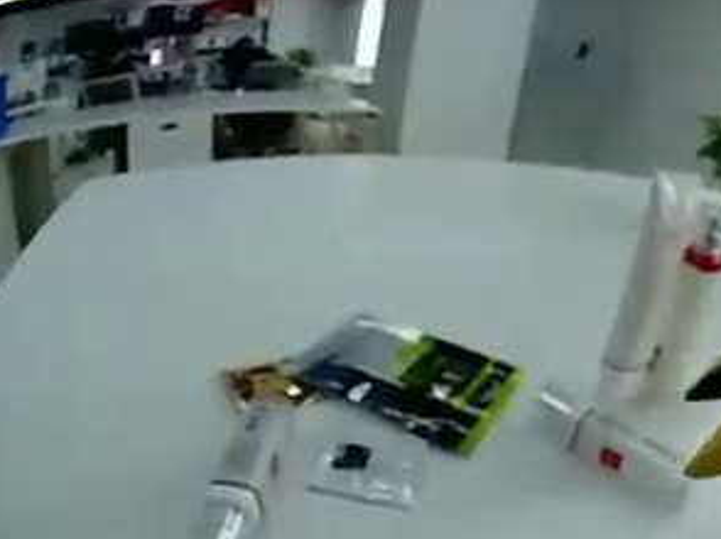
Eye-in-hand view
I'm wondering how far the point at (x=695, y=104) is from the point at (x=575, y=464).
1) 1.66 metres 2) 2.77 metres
2
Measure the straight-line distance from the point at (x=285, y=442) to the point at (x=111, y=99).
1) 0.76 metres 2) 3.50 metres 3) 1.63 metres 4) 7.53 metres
2
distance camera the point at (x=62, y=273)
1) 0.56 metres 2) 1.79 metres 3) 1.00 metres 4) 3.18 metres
1
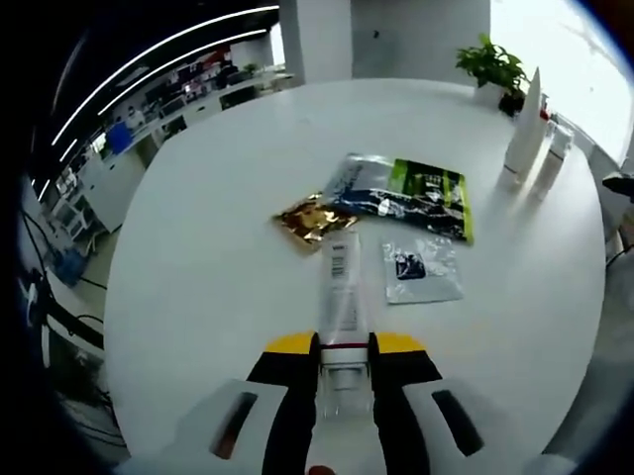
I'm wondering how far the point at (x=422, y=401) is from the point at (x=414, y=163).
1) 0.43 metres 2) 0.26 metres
2
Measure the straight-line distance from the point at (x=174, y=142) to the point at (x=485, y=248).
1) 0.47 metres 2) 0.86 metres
2
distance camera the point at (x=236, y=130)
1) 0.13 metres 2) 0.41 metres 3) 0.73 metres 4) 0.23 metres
2
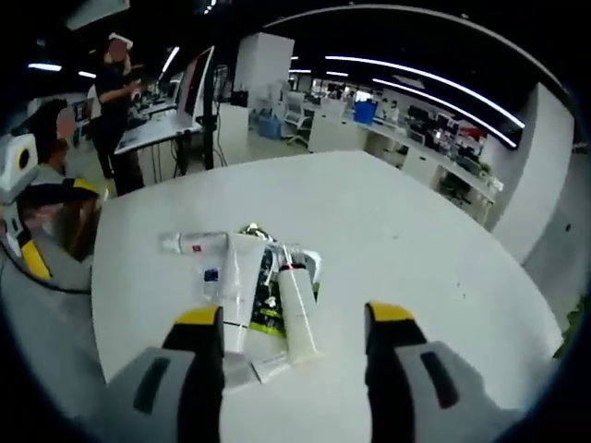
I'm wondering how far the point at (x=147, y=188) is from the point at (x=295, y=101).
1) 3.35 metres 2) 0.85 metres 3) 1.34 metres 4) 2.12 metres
1
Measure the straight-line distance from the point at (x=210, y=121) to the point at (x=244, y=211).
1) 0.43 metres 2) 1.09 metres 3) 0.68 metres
1
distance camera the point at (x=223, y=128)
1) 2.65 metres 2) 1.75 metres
2
